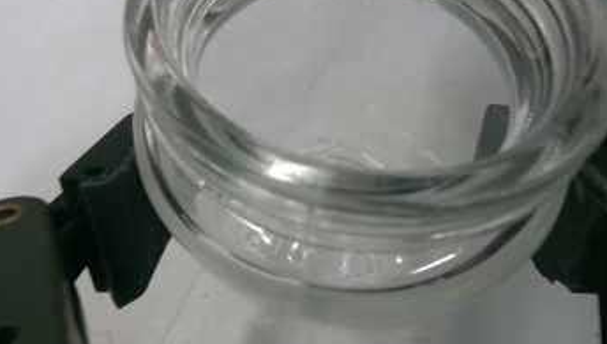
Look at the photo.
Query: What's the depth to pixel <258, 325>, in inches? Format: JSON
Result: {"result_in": 7.2}
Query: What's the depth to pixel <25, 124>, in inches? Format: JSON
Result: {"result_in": 9.0}
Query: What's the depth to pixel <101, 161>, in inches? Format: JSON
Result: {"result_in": 3.1}
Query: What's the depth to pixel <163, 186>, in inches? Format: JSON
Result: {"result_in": 3.1}
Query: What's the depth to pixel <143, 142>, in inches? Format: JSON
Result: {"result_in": 3.2}
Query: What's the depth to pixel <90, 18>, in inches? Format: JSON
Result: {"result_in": 10.9}
